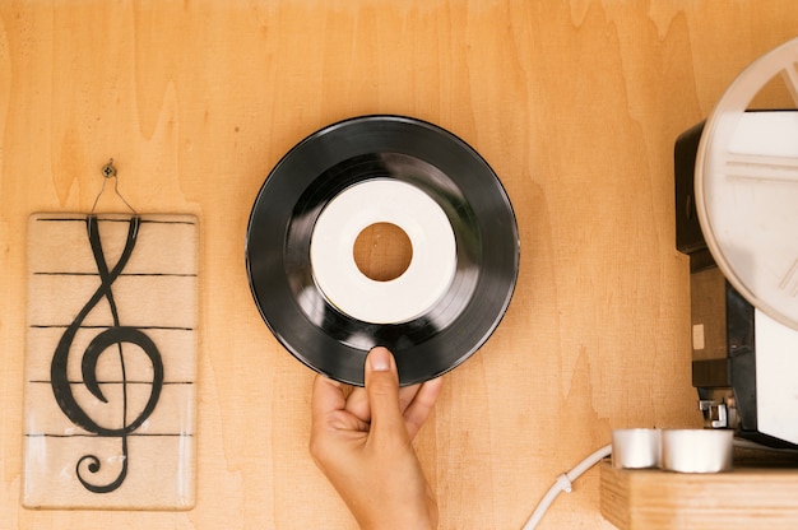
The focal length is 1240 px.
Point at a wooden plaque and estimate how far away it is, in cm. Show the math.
Pixel: (110, 361)
Edges: (107, 506), (115, 215)
Span in the image = sqrt((115 - 107)^2 + (506 - 215)^2) = 291 px
Actual span: about 19.6 cm
Distance = focal length * actual span / span in the image = 1240 * 19.6 / 291 = 83.5 cm
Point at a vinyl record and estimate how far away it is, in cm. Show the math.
Pixel: (358, 200)
Edges: (246, 249), (516, 249)
Span in the image = 516 - 246 = 270 px
Actual span: about 17.4 cm
Distance = focal length * actual span / span in the image = 1240 * 17.4 / 270 = 79.9 cm
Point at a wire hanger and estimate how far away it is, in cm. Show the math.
Pixel: (106, 177)
Edges: (108, 159), (134, 214)
Span in the image = sqrt((134 - 108)^2 + (214 - 159)^2) = 61 px
Actual span: about 4.1 cm
Distance = focal length * actual span / span in the image = 1240 * 4.1 / 61 = 83.3 cm
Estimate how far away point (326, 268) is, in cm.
80.1
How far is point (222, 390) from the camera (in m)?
0.840
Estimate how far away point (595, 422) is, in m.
0.837
